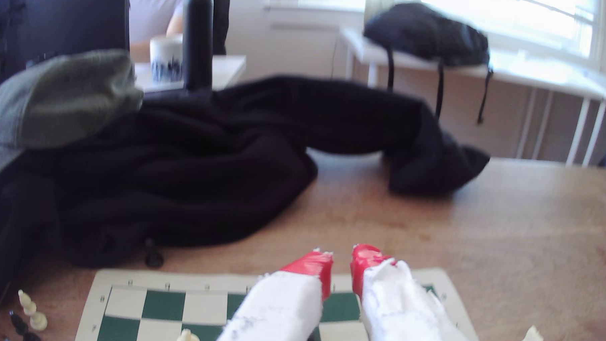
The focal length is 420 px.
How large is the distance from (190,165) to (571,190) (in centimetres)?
55.7

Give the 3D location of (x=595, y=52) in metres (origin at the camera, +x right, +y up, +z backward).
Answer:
(1.721, 0.714, -1.730)

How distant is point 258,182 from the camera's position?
1.398ft

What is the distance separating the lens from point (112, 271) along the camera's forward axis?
34.6 cm

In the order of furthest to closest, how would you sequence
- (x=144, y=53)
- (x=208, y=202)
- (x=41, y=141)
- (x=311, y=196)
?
(x=144, y=53), (x=311, y=196), (x=208, y=202), (x=41, y=141)

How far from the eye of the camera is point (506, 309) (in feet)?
1.06

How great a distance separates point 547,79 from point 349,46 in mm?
824

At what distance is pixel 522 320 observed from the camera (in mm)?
309

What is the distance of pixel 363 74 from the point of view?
152.4 centimetres

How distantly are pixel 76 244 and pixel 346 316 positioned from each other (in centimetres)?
25.8

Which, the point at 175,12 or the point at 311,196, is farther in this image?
the point at 175,12

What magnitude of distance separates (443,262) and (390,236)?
65 mm

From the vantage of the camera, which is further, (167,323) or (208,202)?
(208,202)

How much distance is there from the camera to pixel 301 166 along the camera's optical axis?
1.517 feet

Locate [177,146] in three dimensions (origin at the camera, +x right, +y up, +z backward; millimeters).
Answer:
(-128, 25, -408)

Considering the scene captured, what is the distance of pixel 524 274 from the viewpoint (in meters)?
0.37

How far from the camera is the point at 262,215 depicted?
420mm

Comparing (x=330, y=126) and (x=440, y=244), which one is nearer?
(x=440, y=244)

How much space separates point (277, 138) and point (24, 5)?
21.95 inches

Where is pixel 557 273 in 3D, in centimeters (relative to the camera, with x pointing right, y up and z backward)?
(28.3, -11.4, -36.5)

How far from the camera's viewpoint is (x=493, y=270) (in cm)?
37.6

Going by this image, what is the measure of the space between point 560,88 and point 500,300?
1380 mm

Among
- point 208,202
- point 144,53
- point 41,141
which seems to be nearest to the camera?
point 41,141
